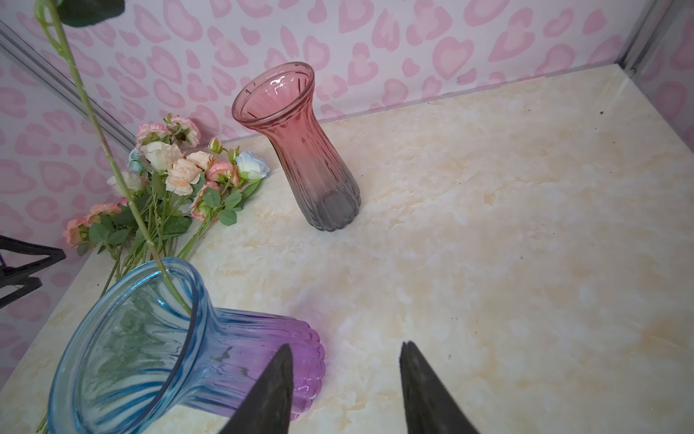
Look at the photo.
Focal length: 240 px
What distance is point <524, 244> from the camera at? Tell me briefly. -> Around 31.4cm.
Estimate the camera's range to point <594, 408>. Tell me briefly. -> Looks like 22.6cm.
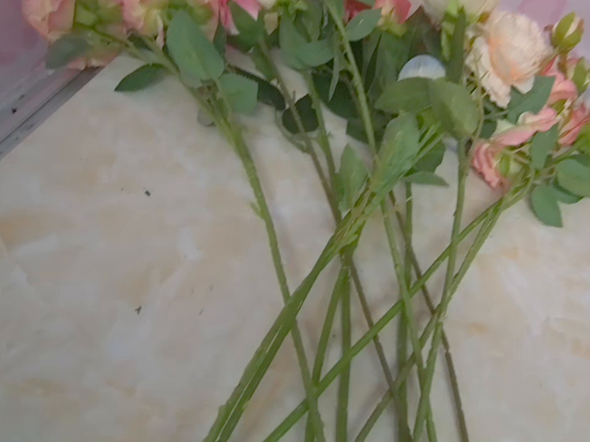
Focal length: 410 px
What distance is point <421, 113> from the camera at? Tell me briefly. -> Around 30.8cm.
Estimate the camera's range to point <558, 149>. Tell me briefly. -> Looks like 33.1cm.
